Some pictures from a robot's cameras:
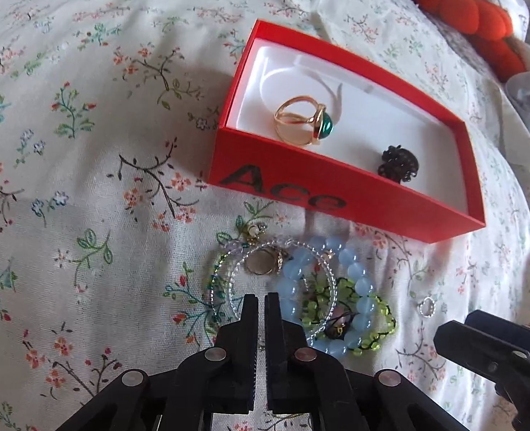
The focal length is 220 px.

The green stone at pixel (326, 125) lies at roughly 0.124 m from the camera.
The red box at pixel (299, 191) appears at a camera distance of 0.143 m.
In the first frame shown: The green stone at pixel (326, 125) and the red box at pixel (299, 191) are 0.039 m apart.
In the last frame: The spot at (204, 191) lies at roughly 0.146 m from the camera.
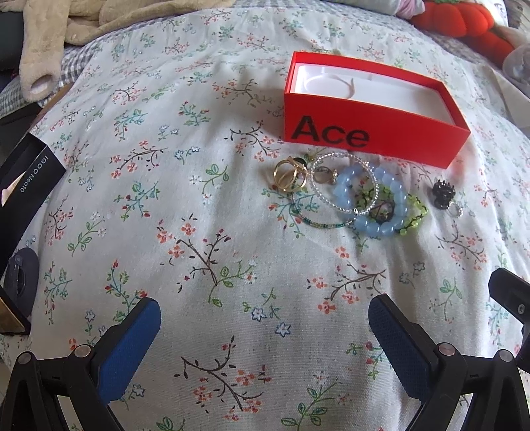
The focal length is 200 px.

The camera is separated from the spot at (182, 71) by 0.292 m.
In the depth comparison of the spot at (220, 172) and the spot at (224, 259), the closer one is the spot at (224, 259).
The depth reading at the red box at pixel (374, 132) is 0.191 m.
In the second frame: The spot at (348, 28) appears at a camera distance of 0.340 m.
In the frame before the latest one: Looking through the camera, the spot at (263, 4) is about 0.242 m away.
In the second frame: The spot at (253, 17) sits 0.348 m from the camera.
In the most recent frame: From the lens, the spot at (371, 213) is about 0.186 m away.
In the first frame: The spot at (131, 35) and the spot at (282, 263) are 0.212 m apart.
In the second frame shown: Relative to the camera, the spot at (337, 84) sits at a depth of 0.218 m.
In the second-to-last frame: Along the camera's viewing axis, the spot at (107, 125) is 0.133 m out.
